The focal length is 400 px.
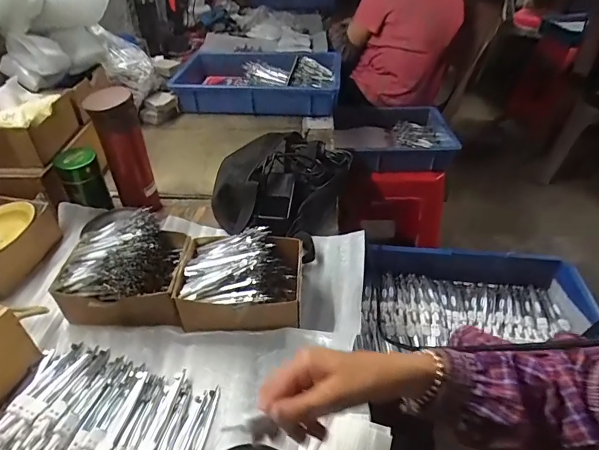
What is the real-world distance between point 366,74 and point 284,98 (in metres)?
0.591

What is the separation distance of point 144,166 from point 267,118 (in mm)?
409

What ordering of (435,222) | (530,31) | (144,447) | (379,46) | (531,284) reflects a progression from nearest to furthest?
(144,447) < (531,284) < (379,46) < (435,222) < (530,31)

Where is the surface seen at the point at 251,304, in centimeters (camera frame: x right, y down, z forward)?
(-5.8, 9.6, 48.4)

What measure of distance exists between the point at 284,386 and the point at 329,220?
1.318 feet

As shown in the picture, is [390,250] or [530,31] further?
[530,31]

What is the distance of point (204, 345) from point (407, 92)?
3.985 ft

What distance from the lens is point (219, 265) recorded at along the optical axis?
20.50 inches

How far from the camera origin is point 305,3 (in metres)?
2.020

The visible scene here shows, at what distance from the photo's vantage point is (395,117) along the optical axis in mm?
1285

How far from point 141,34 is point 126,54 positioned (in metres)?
0.373

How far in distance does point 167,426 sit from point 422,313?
461mm

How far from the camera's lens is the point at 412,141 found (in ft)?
3.975

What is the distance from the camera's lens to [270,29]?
1.466 m

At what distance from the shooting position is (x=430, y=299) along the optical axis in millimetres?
740

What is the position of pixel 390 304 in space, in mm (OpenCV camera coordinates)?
(162, 142, 728)

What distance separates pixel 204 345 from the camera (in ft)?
1.676

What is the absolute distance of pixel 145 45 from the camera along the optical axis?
1.234 metres

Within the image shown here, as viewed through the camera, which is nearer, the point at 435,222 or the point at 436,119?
the point at 436,119

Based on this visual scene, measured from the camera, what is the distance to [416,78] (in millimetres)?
1415

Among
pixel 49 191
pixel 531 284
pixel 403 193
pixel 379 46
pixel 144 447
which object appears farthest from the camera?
pixel 379 46

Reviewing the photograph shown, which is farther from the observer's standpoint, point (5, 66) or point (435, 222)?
point (435, 222)

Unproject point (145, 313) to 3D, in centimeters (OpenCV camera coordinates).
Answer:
(-20.3, 11.6, 51.9)
